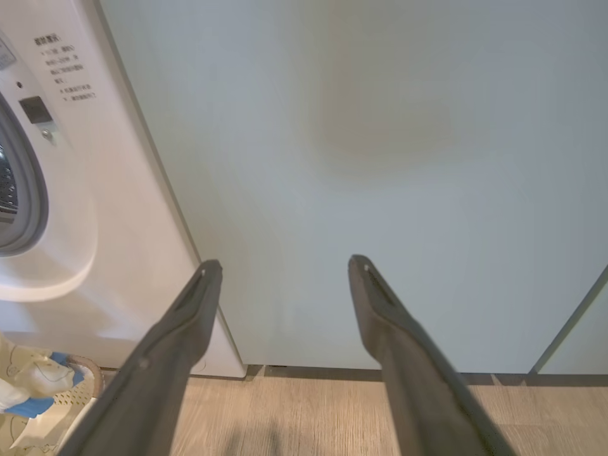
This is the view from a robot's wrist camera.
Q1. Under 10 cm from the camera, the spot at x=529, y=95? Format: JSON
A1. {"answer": false}

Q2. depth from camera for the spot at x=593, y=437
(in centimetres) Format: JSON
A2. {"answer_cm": 45.0}

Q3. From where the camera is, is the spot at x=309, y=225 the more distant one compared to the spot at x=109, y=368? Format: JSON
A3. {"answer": false}

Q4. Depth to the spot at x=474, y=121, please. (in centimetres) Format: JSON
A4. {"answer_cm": 22.8}

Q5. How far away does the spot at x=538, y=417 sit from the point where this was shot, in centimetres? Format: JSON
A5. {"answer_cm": 47.9}

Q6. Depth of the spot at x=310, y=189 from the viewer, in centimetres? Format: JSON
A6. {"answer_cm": 27.0}

